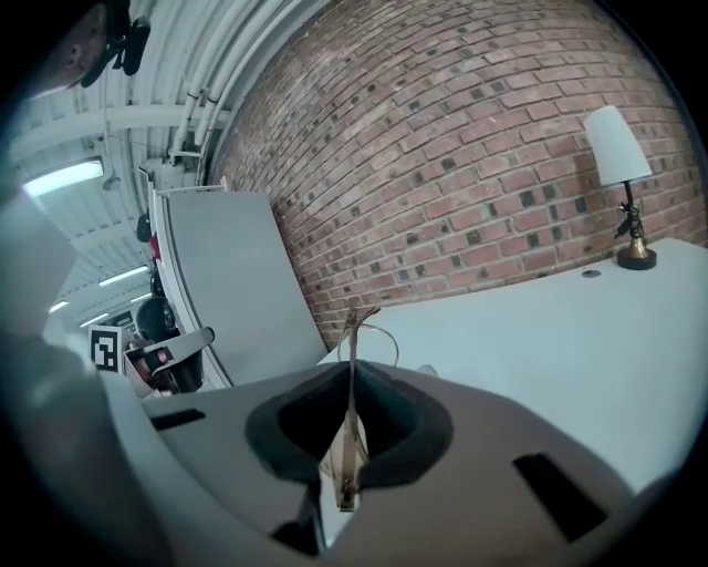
In three-dimensional space, how far apart are point (373, 264) and point (371, 285) in cm? Digits only.
9
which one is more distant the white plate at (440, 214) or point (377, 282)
white plate not found
Range to the brick wall at (444, 166) in cm? Digits only.
41
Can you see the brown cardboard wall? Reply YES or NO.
NO
